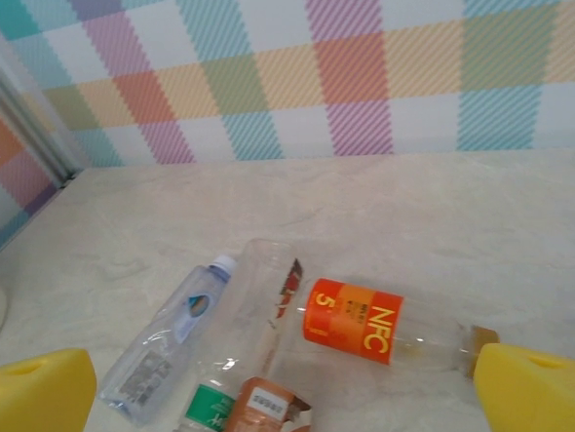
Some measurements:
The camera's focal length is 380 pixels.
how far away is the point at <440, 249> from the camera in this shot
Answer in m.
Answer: The point at <440, 249> sits about 0.411 m away.
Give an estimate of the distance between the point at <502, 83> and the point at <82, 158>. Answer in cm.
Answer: Around 76.4 cm.
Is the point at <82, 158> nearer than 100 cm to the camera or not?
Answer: Yes
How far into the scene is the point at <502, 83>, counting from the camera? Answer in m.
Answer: Close to 0.465 m.
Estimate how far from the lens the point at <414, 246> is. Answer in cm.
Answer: About 42.3 cm from the camera.
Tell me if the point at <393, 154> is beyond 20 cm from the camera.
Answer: Yes
